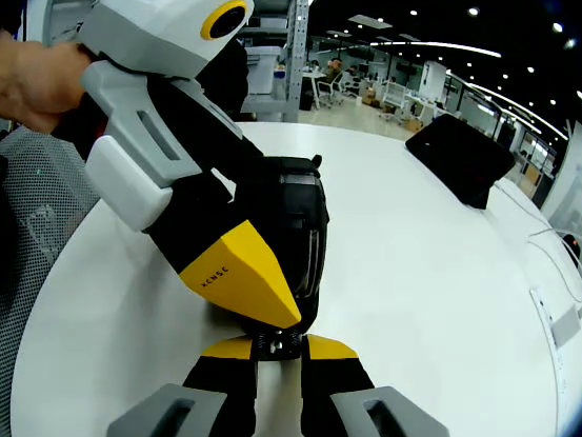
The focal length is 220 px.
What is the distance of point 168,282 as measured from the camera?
5.75 inches

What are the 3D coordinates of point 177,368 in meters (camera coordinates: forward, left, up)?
(0.100, 0.068, -0.090)

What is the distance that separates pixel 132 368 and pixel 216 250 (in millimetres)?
117

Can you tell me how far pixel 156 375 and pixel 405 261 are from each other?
218mm

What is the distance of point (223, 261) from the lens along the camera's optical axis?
0.218 feet

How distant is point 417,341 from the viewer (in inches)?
4.96

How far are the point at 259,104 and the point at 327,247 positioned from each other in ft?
2.793

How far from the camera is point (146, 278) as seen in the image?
0.145m

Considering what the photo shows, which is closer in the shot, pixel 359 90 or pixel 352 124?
pixel 352 124

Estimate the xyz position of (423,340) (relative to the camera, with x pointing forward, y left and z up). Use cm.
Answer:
(12.6, -10.0, -8.9)

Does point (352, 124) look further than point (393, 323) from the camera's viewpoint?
Yes

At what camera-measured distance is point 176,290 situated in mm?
143

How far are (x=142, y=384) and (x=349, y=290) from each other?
161 millimetres

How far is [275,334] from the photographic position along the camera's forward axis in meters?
0.109

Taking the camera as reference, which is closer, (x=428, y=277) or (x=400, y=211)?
(x=428, y=277)

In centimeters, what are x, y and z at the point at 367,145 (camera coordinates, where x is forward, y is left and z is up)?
(41.2, -15.5, 14.6)

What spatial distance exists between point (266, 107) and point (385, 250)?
0.852 m

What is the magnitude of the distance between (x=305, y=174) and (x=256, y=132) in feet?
1.142

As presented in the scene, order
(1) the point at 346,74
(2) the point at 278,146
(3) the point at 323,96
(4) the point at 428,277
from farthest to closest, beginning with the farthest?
(1) the point at 346,74
(3) the point at 323,96
(2) the point at 278,146
(4) the point at 428,277

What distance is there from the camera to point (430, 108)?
3441 millimetres

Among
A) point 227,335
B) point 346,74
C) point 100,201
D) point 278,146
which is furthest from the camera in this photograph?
point 346,74

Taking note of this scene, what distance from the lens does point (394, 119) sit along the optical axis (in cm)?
378.8

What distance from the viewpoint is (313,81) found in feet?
9.980
